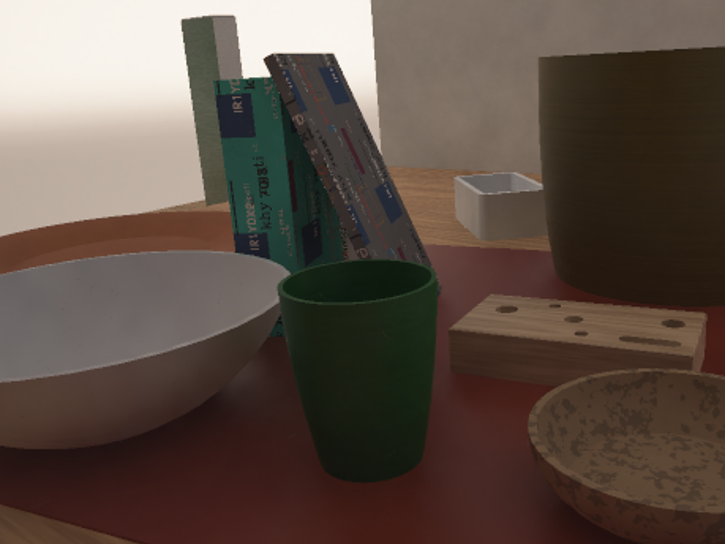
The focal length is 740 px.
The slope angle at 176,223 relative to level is 12°.
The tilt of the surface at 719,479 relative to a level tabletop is 0°.
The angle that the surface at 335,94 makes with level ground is 68°.
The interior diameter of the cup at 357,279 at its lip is 5.1 centimeters.
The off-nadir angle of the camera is 75°.
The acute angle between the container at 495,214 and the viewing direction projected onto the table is 4°.
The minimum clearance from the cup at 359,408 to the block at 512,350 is 5.5 centimeters.
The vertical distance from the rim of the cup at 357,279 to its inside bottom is 6.5 centimeters.
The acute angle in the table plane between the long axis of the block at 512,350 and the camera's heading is 59°.
